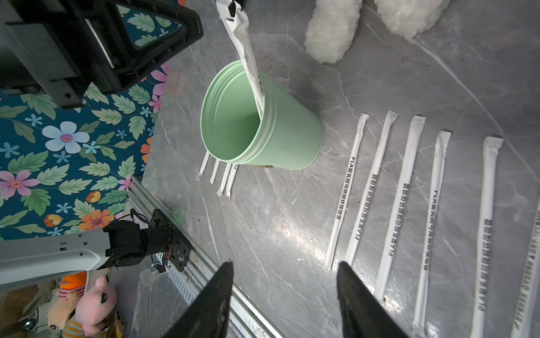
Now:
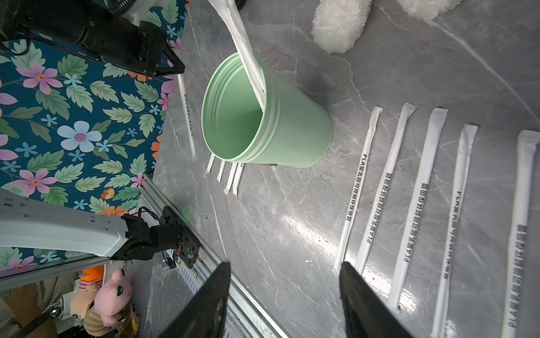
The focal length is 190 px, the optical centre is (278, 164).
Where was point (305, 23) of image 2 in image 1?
[298, 34]
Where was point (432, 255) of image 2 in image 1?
[413, 249]
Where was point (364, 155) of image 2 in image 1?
[352, 158]
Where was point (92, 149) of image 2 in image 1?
[79, 150]
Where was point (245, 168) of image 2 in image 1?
[239, 170]
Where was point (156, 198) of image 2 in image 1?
[145, 201]
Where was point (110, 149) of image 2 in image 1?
[97, 150]
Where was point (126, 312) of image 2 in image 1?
[110, 320]
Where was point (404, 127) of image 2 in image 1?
[388, 132]
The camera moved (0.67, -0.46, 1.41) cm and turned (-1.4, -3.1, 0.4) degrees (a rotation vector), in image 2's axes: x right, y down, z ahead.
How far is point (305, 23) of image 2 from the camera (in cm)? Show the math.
In image 1: (298, 34)
Lens distortion: small, but non-square pixels can throw off triangulation
Depth by eye ≈ 33.4 cm
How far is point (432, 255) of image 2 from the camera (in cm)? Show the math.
In image 1: (413, 249)
Lens distortion: small, but non-square pixels can throw off triangulation
Depth by eye ≈ 21.5 cm
